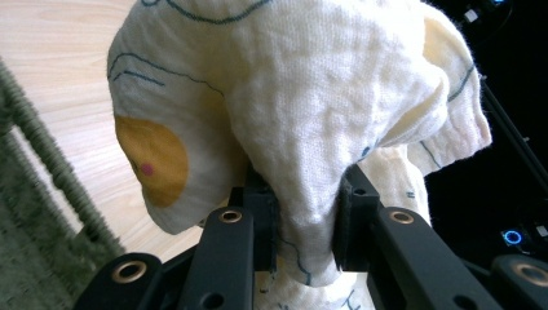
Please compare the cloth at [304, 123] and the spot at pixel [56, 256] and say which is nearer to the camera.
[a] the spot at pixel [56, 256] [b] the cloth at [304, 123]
b
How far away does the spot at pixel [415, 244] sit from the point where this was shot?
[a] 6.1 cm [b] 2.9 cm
a
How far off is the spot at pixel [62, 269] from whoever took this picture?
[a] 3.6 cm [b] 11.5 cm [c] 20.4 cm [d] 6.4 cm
c
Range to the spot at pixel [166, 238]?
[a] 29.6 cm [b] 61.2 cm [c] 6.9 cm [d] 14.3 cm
a
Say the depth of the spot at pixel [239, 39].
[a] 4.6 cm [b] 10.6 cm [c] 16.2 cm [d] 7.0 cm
d
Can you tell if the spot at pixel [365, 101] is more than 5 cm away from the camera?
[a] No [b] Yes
b
